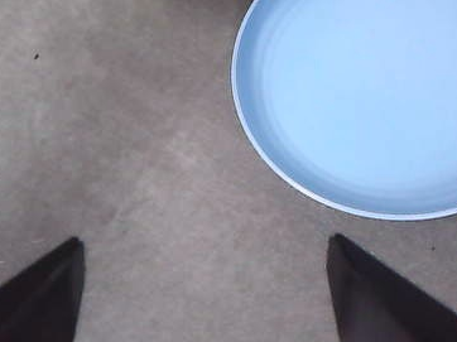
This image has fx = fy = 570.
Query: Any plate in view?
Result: Yes.
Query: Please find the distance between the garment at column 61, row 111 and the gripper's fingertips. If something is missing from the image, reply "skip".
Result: skip
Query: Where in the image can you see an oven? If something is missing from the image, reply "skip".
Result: skip
